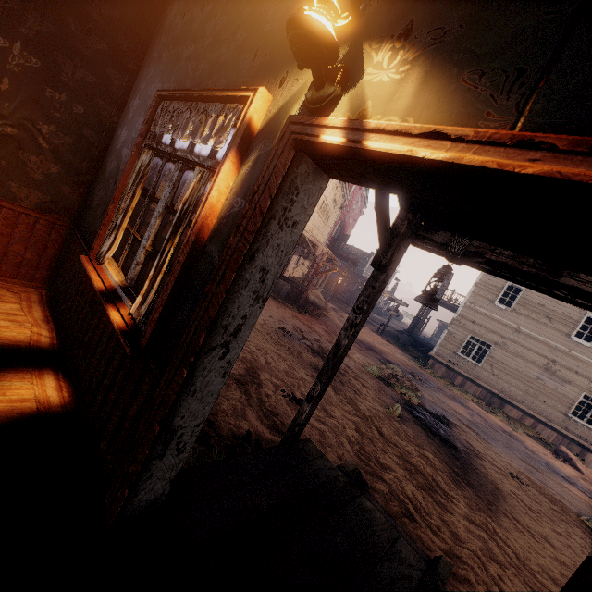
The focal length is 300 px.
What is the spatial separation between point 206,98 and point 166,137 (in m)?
0.86

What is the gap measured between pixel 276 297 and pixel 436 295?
14070 mm

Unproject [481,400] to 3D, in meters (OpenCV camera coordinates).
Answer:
(11.49, 6.45, 18.34)

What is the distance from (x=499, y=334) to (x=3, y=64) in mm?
22187

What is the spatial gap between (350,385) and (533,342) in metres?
14.9

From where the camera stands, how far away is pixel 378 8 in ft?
4.12

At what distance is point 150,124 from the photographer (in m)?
2.53

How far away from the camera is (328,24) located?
1.14m

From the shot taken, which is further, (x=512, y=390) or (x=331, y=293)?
(x=331, y=293)

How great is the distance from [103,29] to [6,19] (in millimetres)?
748

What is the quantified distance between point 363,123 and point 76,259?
3.29 m

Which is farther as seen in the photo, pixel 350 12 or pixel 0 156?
pixel 0 156

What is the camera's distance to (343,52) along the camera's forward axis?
1334 millimetres

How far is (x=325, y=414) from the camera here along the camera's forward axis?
635cm

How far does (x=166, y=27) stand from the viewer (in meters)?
3.01

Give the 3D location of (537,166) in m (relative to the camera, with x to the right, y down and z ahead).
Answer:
(0.58, -0.31, 0.71)

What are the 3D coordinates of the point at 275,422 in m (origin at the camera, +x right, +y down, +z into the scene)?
(-0.36, 2.19, 5.14)

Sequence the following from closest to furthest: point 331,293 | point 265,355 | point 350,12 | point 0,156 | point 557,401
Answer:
point 350,12 < point 0,156 < point 265,355 < point 557,401 < point 331,293

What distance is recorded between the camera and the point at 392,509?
4535 mm

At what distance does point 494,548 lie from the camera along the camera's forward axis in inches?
193

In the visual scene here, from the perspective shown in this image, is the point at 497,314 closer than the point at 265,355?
No

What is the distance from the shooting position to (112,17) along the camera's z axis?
296cm

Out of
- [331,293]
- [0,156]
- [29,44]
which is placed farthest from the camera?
[331,293]
